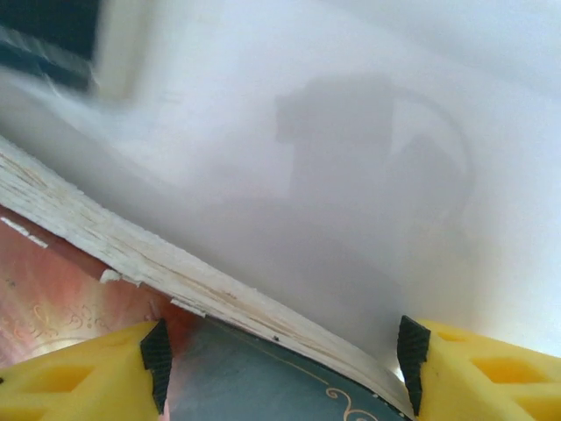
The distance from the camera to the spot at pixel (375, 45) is 8 centimeters.
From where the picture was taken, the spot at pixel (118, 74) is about 9 centimeters away.
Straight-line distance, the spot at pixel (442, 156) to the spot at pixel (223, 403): 8 centimeters.
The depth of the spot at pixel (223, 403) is 9 centimeters.
